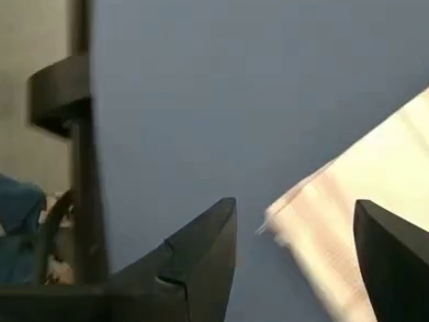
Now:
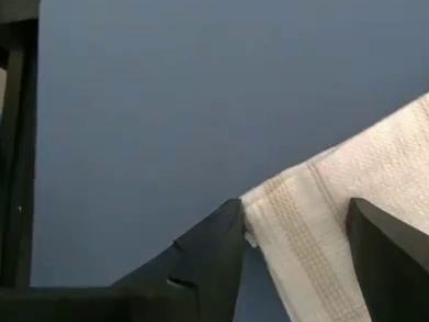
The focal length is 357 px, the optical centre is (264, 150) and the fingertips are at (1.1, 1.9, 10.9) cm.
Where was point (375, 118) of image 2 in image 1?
[368, 133]
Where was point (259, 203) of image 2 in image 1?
[284, 211]
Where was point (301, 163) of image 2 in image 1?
[314, 172]
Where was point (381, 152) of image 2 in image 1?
[375, 155]
